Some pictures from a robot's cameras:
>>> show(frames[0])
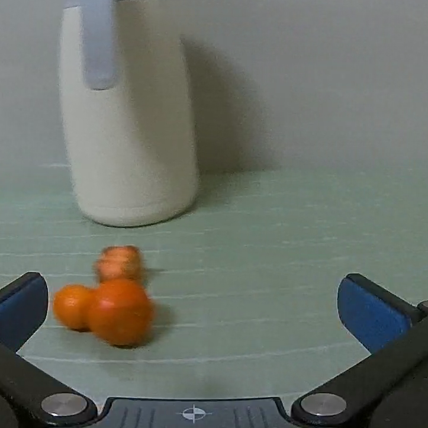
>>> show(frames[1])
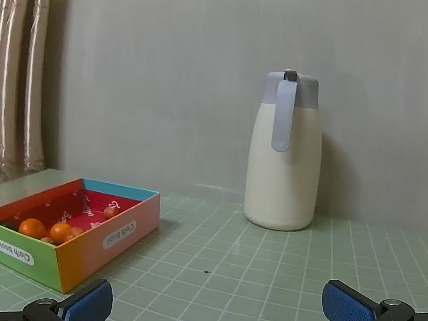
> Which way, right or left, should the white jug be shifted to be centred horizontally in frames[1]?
Left.
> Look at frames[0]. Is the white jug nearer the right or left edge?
Left.
